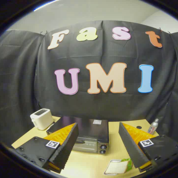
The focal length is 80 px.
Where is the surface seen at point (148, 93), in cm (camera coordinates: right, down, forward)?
(57.9, 4.1, 64.4)

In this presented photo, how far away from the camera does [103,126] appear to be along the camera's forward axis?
0.42 meters

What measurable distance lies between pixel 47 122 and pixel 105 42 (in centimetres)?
103.9

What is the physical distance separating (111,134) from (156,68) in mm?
832

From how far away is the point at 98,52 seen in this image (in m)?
0.69

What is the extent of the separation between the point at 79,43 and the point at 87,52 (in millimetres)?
177

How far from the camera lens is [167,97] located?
587 mm

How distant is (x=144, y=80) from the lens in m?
0.63

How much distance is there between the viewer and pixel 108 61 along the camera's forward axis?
683 millimetres

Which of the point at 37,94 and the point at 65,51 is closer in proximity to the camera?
the point at 65,51

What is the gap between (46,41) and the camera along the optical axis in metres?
0.82

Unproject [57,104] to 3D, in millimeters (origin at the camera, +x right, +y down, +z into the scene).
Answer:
(-376, 210, 896)

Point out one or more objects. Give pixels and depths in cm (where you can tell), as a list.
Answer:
- small white tray (116, 160)
- slim silver bottle (153, 126): 38.2 cm
- toaster oven (90, 138): 32.0 cm
- pale yellow table (88, 165)

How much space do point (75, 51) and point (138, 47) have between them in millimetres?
636

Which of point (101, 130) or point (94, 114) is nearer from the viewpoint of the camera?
point (101, 130)

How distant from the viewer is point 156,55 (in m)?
0.55

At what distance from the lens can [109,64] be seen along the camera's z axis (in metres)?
0.69

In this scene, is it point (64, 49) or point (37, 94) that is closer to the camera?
point (64, 49)
